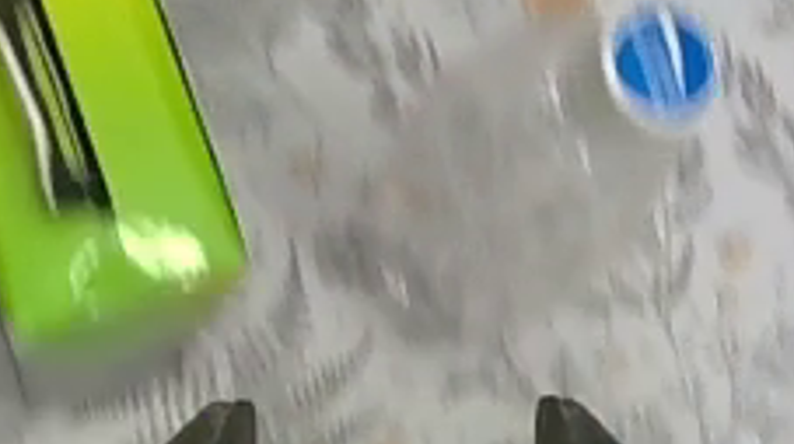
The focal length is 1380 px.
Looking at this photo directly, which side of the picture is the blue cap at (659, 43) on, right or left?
Right.

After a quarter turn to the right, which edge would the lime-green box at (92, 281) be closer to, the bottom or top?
Top.

